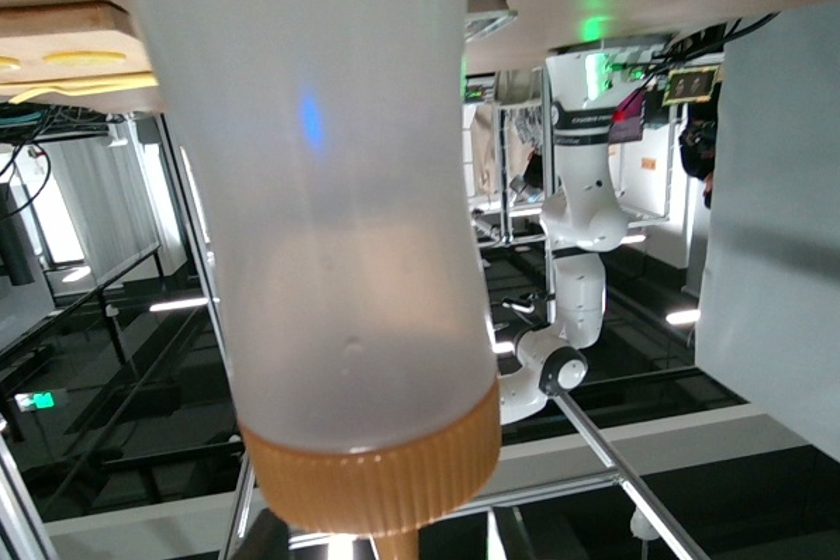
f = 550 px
Query: Figure out the three-component gripper-frame offset to the bottle at pixel (341, 269). Answer in a sentence.
Result: For the jaws to reach the bottle at pixel (341, 269), they need to travel 0.4 centimeters left, 7.8 centimeters up and 6.3 centimeters back.
